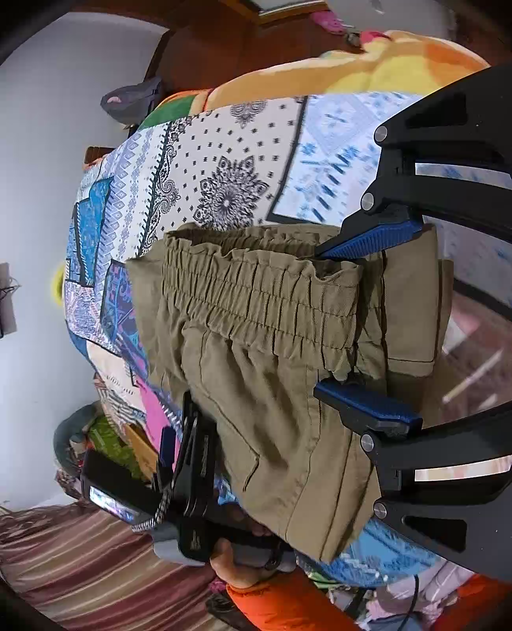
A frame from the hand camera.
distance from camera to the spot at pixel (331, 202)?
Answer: ~0.148 metres
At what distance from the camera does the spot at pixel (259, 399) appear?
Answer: ~0.145 metres
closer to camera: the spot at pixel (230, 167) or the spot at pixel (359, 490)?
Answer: the spot at pixel (359, 490)
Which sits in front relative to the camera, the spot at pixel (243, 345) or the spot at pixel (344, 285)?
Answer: the spot at pixel (344, 285)
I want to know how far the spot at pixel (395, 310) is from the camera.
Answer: ~0.104 metres
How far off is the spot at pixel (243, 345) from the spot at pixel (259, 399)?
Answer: ~0.035 metres
